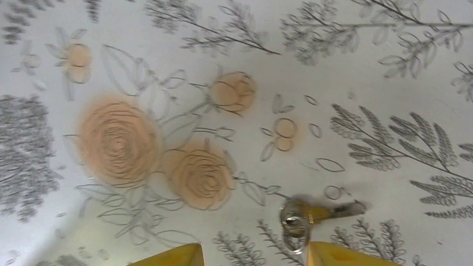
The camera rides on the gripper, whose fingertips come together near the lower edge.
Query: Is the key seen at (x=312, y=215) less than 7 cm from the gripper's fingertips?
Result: yes
